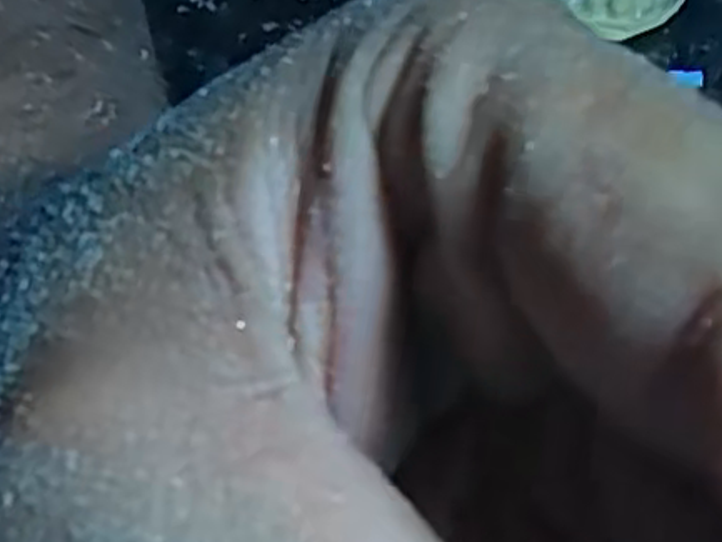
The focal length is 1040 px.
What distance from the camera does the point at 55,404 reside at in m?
0.079

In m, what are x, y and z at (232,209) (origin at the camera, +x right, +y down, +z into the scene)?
(-0.010, -0.005, 0.087)

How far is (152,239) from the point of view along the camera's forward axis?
0.089 m

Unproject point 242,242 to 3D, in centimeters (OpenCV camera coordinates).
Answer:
(-0.9, -0.2, 8.6)

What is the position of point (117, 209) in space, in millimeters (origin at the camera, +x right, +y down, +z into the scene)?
(-20, -5, 93)

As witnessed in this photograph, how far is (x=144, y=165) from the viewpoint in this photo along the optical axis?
95 millimetres

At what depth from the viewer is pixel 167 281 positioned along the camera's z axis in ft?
0.284

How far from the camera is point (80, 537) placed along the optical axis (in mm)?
73

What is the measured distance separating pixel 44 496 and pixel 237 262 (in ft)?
0.073

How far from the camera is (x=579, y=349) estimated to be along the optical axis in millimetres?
66

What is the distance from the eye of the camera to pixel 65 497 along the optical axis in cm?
7.5

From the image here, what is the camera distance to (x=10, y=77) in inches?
6.56

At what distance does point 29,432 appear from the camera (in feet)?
0.257
